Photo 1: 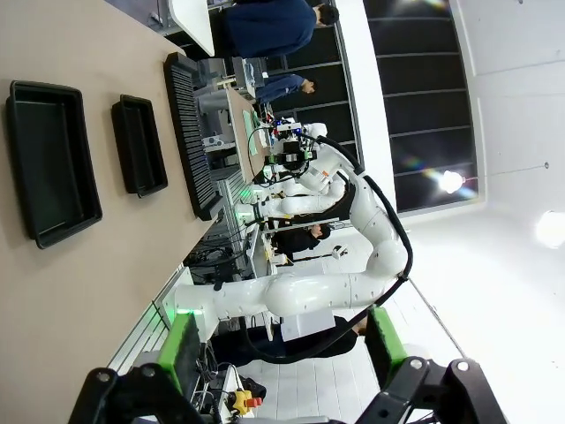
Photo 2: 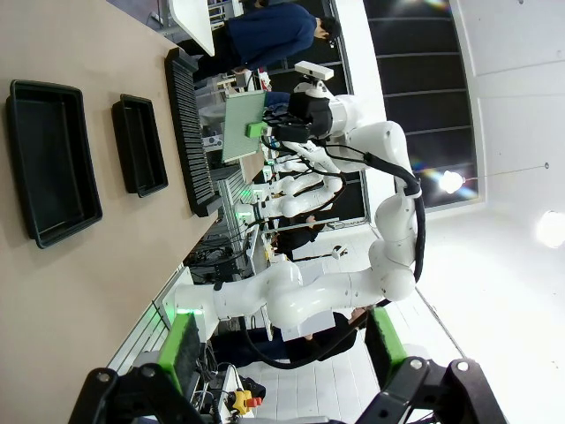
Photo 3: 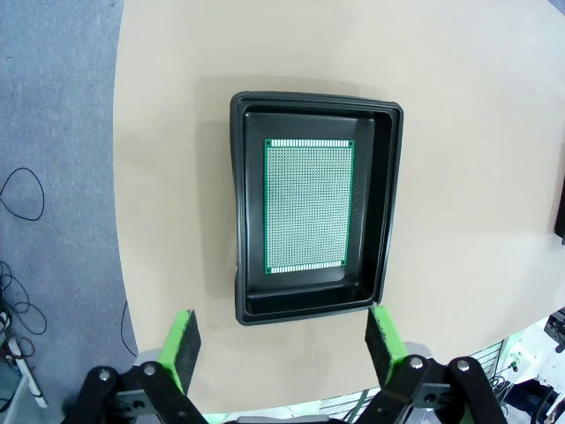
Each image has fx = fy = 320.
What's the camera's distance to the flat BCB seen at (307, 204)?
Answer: 0.9 feet.
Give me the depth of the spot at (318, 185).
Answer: 0.9 feet.
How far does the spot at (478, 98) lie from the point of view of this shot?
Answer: 1.0 feet.
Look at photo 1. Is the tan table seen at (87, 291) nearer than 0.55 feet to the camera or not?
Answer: No.
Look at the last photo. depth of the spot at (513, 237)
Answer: 1.2 feet.
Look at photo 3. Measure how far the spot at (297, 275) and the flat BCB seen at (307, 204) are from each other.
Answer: 0.2 feet.
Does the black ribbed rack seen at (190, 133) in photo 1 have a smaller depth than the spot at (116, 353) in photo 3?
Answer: Yes.
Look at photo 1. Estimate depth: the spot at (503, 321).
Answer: 9.2 feet.
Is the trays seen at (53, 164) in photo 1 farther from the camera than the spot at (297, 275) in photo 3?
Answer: Yes.
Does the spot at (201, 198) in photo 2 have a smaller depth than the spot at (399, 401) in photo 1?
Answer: No.
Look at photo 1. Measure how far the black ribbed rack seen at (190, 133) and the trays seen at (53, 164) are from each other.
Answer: 1.9 feet.
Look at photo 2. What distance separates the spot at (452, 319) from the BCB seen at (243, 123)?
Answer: 11.8 feet.
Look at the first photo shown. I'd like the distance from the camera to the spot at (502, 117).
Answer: 13.3 feet.
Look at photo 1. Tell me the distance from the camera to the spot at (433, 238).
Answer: 15.8 feet.
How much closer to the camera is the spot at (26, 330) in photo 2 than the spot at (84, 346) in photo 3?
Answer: 3.0 feet.
